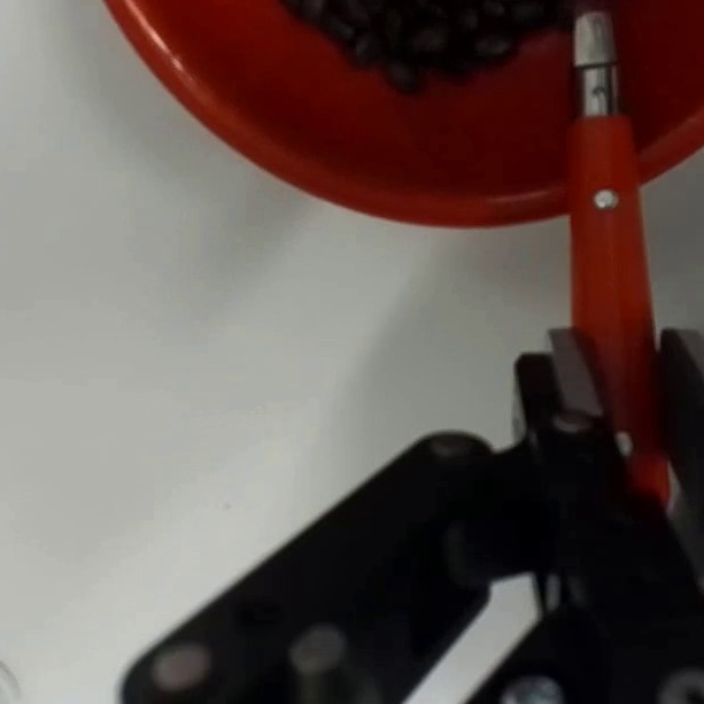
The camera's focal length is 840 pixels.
Relative to the red handle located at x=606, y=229, is the camera's pointing error a rightward one?
No

Suppose the image is cut down the middle and the two halves trade places. Would the red handle then sit in the left-hand half?
Yes

